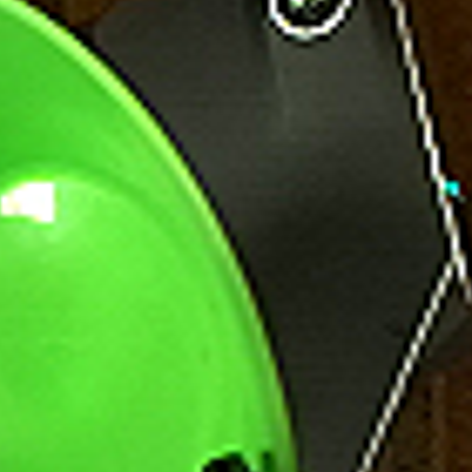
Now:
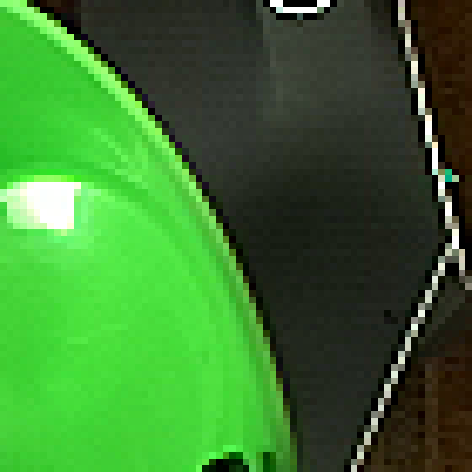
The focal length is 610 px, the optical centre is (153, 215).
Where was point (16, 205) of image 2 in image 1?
moved
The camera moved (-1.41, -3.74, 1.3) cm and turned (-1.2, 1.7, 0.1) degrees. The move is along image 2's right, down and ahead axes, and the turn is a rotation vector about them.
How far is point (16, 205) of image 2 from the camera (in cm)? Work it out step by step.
In image 1: it moved, so can't triangulate
Estimated depth: about 17.3 cm
